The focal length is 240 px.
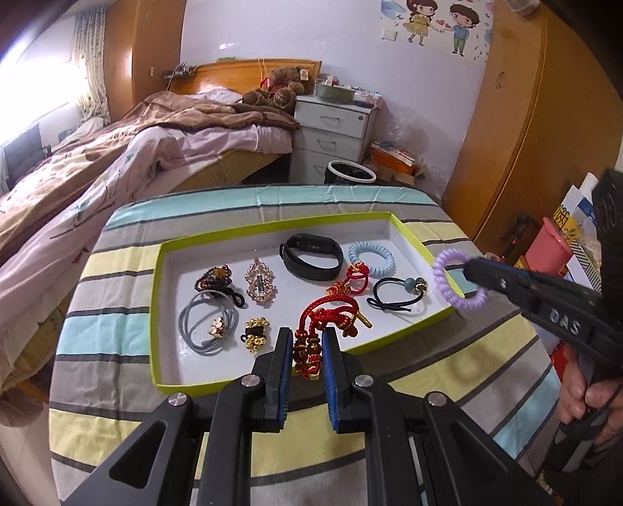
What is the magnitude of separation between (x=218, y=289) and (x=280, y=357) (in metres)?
0.125

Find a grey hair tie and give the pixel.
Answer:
(206,325)

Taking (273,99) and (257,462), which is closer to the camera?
(257,462)

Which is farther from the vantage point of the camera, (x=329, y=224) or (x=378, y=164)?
(x=378, y=164)

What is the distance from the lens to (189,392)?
0.129 m

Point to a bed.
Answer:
[116, 156]

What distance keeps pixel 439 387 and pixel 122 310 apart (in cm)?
30.3

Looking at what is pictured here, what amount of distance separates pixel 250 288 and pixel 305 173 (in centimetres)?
123.3

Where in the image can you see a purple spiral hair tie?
[447, 288]

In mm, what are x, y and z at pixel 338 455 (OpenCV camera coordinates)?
(21, 129, 131)

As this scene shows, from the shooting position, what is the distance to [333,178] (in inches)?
41.23

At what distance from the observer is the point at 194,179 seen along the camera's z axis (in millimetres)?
700

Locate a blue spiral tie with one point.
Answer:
(371, 259)

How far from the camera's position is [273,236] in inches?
10.04

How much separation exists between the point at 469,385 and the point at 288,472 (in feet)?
0.582

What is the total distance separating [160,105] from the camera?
1204 millimetres

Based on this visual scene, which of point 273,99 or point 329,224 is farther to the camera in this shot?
point 273,99

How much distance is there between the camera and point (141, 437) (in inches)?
1.81

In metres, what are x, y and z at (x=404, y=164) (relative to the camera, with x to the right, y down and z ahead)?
(0.578, -0.652, 1.265)

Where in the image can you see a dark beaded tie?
(214, 278)

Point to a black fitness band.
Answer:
(312,256)

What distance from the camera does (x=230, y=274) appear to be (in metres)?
0.206

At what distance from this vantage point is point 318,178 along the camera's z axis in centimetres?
130.0
